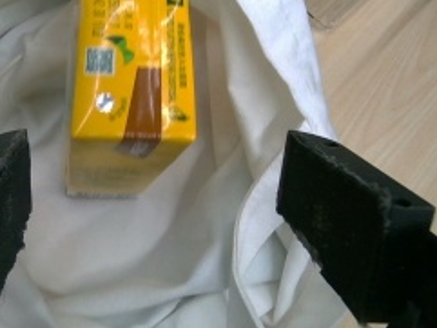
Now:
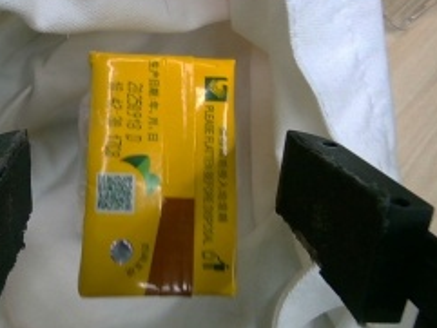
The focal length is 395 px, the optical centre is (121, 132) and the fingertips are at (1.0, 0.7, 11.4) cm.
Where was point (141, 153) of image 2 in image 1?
[120, 35]
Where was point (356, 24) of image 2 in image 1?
out of view
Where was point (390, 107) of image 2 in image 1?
[313, 48]
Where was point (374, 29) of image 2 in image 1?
out of view
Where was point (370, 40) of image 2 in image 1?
out of view
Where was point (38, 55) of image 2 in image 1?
[29, 34]
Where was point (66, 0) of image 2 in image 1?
out of view
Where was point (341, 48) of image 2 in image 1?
out of view
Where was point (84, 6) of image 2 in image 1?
out of view
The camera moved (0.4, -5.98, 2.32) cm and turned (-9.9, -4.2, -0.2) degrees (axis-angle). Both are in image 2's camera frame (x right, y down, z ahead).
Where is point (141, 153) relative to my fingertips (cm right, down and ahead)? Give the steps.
In image 1: (120, 35)
Lens distortion: small
Without the rotation = (120, 35) rotated by (9.9, 4.2, 0.2) degrees = (150, -42)
Disparity in y = -42 - 153 = -195 px
Pixels from centre = -42 - 132 = -174 px
Depth = (focal length * move down - pixels from centre * move ahead) / disparity = (395 * (-5.98) - (-174) * 2.32) / (-195) = (-2362.1 - (-403.68)) / (-195) = -1958.42 / (-195) = 10.0 cm
Right of the camera = (x - centre x) * depth / focal length = (141 - 121) * 10.0 / 395 = 0.5 cm
Down from the camera = (y - centre y) * depth / focal length = (153 - 132) * 10.0 / 395 = 0.5 cm
Offset = (right, down, depth) - fingertips = (0.5, 0.5, 10.0) - (1.0, 0.7, 11.4) = (-0.5, -0.2, -1.4) cm
Between the fingers? yes
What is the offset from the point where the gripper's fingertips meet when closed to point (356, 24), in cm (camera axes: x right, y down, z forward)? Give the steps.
In image 1: out of view, so can't triangulate
Estimated depth ≈ 12.8 cm
Right of the camera = (x - centre x) * depth / focal length = (356 - 121) * 12.8 / 395 = 7.6 cm
Down from the camera = (y - centre y) * depth / focal length = (24 - 132) * 12.8 / 395 = -3.5 cm
Offset = (right, down, depth) - fingertips = (7.6, -3.5, 12.8) - (1.0, 0.7, 11.4) = (6.6, -4.2, 1.4) cm
Between the fingers? no
